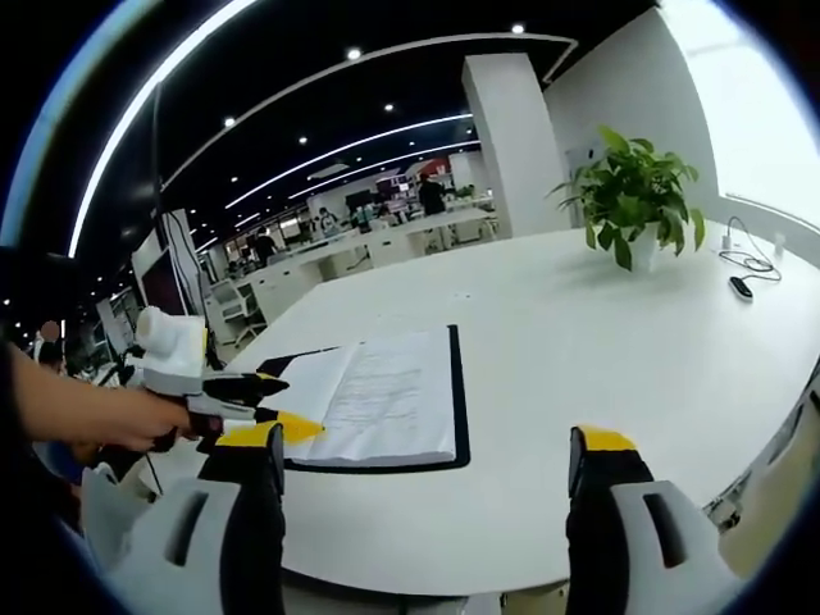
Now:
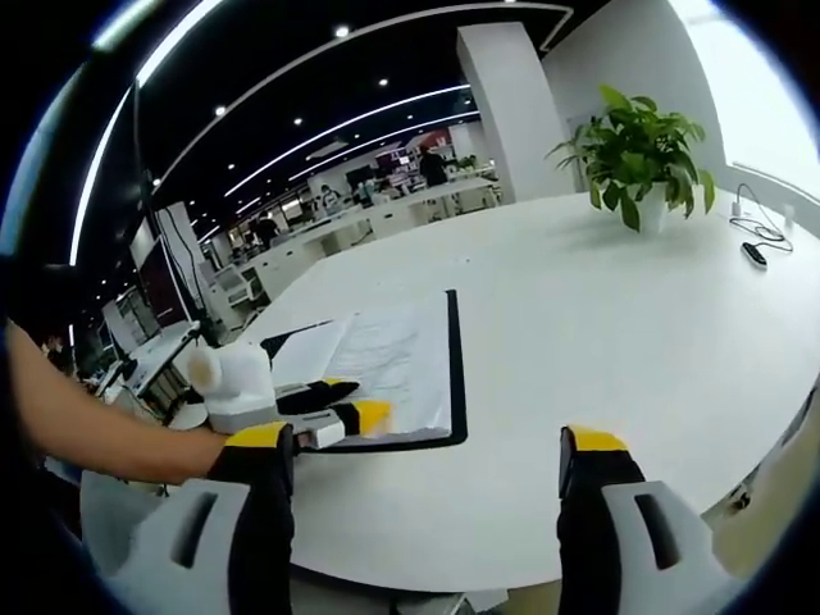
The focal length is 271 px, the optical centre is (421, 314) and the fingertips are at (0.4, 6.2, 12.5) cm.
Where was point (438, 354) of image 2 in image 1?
[442, 384]
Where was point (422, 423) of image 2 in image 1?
[429, 447]
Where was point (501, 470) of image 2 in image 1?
[502, 489]
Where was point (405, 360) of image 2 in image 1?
[412, 393]
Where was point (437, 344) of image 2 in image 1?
[440, 375]
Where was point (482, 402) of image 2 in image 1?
[485, 429]
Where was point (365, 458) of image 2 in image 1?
[374, 478]
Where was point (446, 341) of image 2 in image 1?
[449, 373]
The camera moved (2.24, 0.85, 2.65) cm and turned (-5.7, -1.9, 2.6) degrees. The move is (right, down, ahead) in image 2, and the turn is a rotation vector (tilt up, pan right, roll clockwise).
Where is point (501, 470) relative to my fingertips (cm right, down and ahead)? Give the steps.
Match in image 1: (502, 489)
Lens distortion: too large to triangulate
Depth by eye ≈ 19.2 cm
Right of the camera ≈ 6.7 cm
Down from the camera ≈ 13.1 cm
From the fingertips = (right, down, depth) − fingertips = (6.7, 13.1, 19.2) − (0.4, 6.2, 12.5) = (6.3, 6.9, 6.7) cm
If I closed now, would that point be between the fingertips? no
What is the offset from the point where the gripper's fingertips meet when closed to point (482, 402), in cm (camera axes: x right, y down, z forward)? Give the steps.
Match in image 1: (485, 429)
Lens distortion: too large to triangulate
Depth by eye ≈ 26.3 cm
Right of the camera ≈ 6.2 cm
Down from the camera ≈ 9.1 cm
From the fingertips = (right, down, depth) − fingertips = (6.2, 9.1, 26.3) − (0.4, 6.2, 12.5) = (5.8, 2.9, 13.8) cm
If I closed now, would that point be between the fingertips? no
